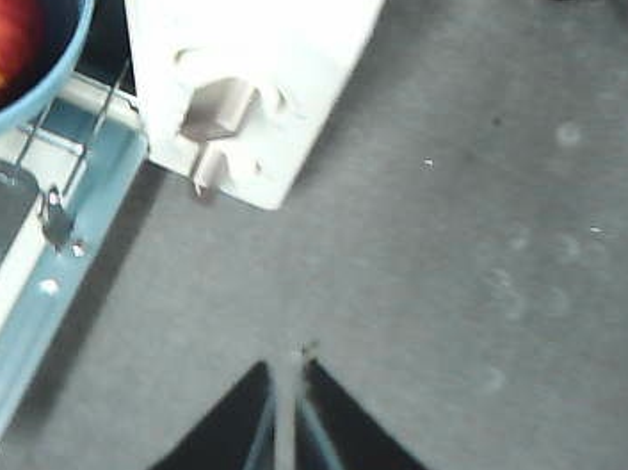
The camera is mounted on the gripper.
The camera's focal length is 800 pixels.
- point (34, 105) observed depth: 26.0 cm
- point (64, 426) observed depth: 36.7 cm
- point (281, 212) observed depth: 40.4 cm
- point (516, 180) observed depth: 43.0 cm
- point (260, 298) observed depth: 39.3 cm
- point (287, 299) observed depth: 39.5 cm
